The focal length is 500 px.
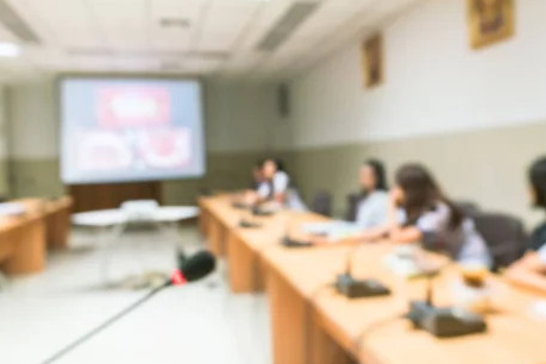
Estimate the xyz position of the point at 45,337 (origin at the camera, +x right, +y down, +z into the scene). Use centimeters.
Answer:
(-150, 102, 338)

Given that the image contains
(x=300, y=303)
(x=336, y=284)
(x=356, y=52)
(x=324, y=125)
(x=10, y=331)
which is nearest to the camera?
(x=336, y=284)

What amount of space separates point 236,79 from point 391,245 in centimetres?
621

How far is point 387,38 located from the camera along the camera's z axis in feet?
16.7

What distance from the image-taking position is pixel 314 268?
2208 millimetres

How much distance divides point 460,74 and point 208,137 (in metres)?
5.60

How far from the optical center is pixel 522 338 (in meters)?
1.32

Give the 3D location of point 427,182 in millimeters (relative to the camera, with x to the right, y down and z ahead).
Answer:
(872, 3, 2813)

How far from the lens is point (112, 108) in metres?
7.25

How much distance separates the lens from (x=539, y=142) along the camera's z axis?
3.17 meters

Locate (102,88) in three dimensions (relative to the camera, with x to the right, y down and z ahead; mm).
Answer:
(-2453, -1349, 7233)

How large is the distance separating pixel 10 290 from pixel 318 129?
4488mm

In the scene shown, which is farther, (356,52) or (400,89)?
(356,52)

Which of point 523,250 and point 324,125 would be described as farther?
point 324,125

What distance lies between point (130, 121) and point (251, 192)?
2.13 m

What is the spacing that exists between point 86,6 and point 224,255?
290 centimetres

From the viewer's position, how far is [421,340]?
1324 millimetres

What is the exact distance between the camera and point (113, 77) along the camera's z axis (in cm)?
750

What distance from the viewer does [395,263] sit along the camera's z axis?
2.11m

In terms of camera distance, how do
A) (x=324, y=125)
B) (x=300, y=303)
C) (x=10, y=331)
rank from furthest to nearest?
(x=324, y=125), (x=10, y=331), (x=300, y=303)

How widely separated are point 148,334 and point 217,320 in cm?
49

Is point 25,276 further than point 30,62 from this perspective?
No

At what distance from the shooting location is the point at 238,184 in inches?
355
